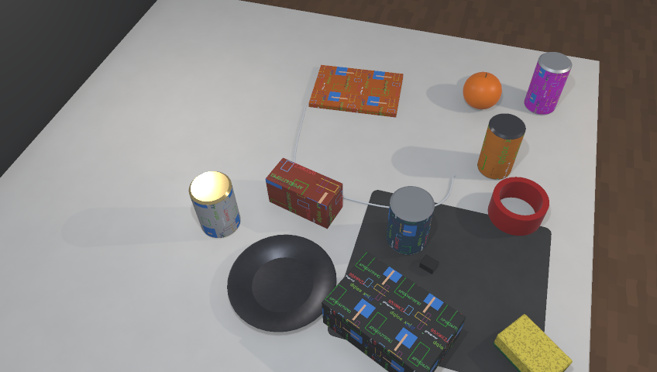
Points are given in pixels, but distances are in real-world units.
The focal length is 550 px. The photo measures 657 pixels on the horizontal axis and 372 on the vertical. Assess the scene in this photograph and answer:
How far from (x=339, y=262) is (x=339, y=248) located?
0.095 feet

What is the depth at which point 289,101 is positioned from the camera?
1.237 meters

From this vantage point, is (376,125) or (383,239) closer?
(383,239)

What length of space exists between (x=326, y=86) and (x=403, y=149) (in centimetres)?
24.5

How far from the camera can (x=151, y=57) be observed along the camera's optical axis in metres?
1.346

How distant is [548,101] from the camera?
1.155m

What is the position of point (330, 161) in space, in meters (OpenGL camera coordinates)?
(0.004, 0.050, -1.123)

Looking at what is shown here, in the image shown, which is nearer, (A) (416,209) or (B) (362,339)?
(B) (362,339)

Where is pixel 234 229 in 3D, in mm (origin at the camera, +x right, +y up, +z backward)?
(-172, -79, -1011)

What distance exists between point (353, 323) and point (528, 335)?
0.270 meters

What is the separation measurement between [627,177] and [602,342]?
2.311ft

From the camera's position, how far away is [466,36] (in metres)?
2.616

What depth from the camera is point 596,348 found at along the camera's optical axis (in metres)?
1.662

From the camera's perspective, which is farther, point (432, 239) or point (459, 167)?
point (459, 167)

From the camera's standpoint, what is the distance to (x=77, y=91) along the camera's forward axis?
1277 mm

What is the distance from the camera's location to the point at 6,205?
107.4 centimetres

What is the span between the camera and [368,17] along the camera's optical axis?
2.732 m
